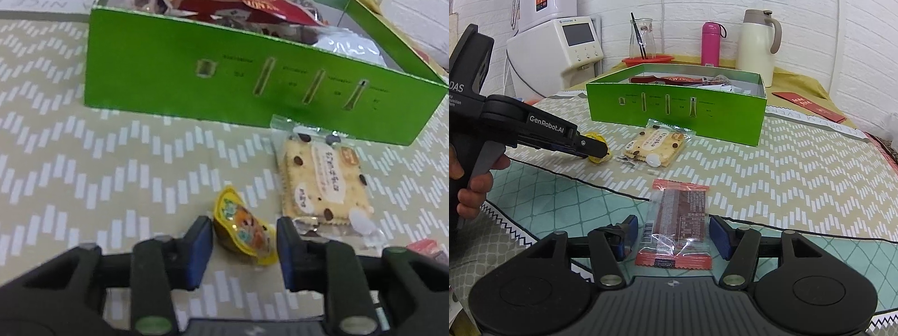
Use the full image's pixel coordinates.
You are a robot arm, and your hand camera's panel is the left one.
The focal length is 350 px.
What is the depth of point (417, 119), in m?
0.281
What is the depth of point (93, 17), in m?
0.166
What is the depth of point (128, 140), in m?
0.197
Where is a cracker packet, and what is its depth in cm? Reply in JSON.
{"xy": [320, 180], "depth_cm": 20.7}
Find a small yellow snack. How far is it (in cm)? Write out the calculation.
Position in the image: (245, 227)
Edge pixels: (227, 248), (257, 218)
Size in the image = √((257 - 227)² + (248 - 218)²) = 42 px
True size ≈ 2.0 cm
Depth = focal length × true size / size in the image = 350 × 2.0 / 42 = 16.7 cm
